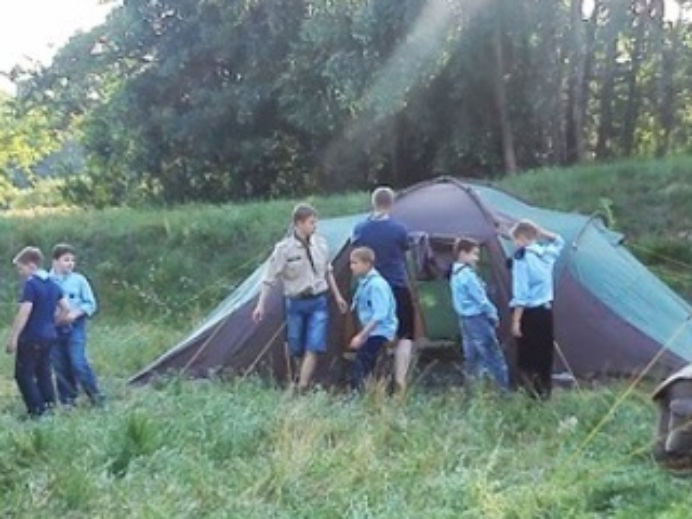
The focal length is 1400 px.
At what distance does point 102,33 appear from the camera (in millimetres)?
26375

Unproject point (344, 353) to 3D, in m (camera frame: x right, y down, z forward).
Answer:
(-0.01, 0.75, 11.14)

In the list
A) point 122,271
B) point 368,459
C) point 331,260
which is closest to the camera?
point 368,459

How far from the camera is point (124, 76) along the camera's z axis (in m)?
26.5

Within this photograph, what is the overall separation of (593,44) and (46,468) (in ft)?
55.2

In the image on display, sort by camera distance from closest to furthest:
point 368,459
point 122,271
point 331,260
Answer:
point 368,459
point 331,260
point 122,271

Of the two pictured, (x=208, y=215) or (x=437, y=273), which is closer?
(x=437, y=273)

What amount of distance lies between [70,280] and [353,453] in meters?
3.50

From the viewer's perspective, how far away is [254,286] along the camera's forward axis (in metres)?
12.0

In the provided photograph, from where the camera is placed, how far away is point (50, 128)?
31.7 m

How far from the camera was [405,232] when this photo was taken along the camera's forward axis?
35.1 ft

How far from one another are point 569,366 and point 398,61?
446 inches

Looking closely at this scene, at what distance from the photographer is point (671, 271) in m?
17.7

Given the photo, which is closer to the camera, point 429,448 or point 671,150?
point 429,448

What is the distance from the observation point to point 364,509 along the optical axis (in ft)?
22.5

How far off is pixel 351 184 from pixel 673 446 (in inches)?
652

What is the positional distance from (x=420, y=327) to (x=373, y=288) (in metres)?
1.16

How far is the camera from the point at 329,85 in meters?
23.1

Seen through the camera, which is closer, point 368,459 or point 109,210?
point 368,459

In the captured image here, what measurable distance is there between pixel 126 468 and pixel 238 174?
17769mm

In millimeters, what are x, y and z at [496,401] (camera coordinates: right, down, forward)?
(1053, 992, 9718)

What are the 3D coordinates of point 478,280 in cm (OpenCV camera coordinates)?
(100, 15, 1048)

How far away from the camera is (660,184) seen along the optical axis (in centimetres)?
1949
